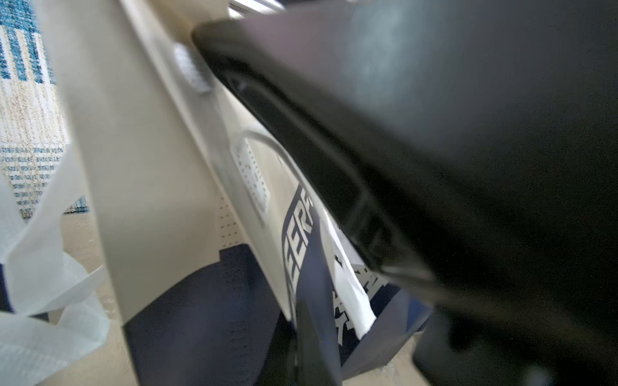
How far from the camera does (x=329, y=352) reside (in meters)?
0.117

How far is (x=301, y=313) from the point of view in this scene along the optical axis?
80 millimetres

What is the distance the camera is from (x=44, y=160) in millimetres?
348

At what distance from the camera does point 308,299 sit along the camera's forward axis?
3.60 inches

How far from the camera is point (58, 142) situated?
13.75 inches

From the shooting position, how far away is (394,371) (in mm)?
281

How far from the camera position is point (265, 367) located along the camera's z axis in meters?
0.061

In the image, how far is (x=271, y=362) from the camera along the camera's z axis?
6.3 cm
